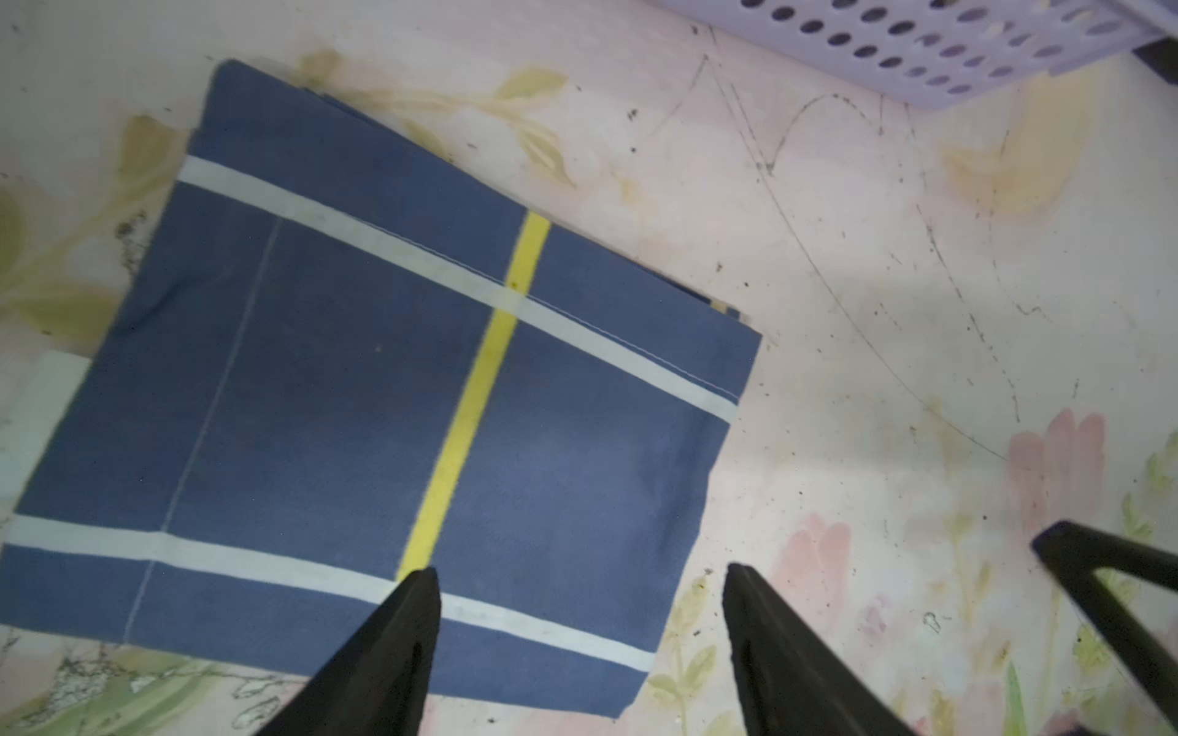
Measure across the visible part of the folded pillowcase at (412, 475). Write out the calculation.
Real size ≈ 21.7 cm
Edge pixels: (108, 334), (674, 597)
Size in the image = √((674 − 108)² + (597 − 334)²) = 624 px
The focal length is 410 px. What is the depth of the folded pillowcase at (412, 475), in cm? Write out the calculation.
Depth = focal length × real size ÷ size in the image = 410 × 21.7 ÷ 624 = 14.3 cm
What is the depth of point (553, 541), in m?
0.166
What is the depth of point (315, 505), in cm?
13.7
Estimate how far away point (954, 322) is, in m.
0.230
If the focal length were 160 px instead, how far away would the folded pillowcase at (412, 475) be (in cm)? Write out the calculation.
Depth = focal length × real size ÷ size in the image = 160 × 21.7 ÷ 624 = 5.6 cm
